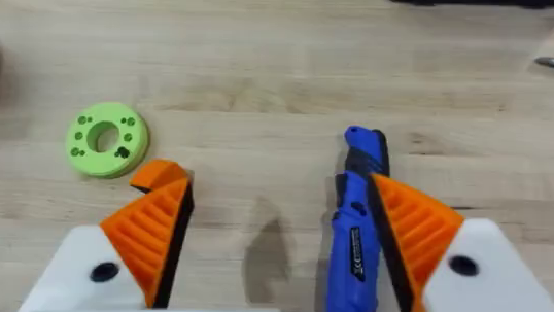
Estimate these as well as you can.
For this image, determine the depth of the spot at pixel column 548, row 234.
Approx. 38.8 centimeters

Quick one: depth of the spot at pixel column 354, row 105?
Approx. 44.1 centimeters

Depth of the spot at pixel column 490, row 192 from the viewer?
Approx. 40.4 centimeters

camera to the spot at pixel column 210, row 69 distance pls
Approx. 46.4 centimeters

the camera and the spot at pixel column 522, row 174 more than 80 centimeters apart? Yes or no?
No

